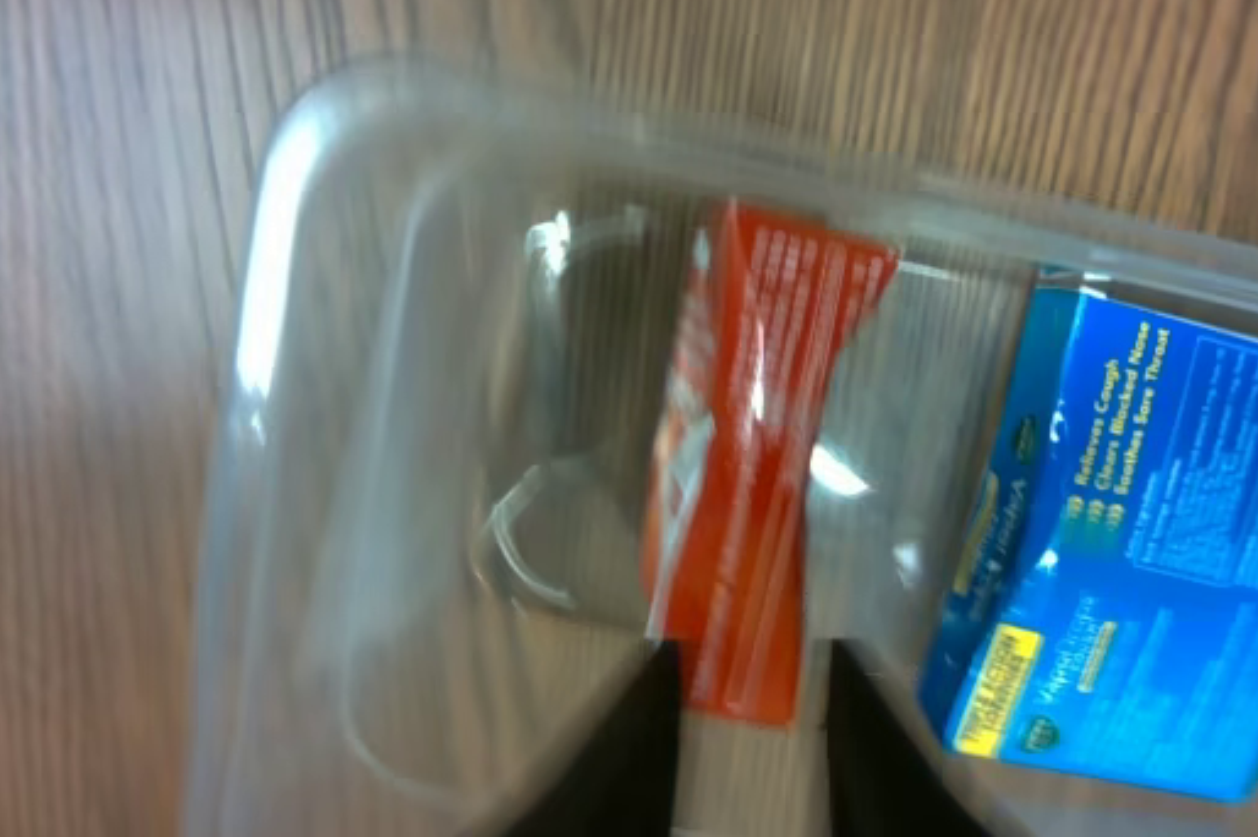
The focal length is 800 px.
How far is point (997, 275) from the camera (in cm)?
20.3
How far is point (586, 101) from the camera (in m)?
0.19
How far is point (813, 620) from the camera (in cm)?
22.0
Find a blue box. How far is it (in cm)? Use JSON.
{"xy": [1190, 441], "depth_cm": 17.8}
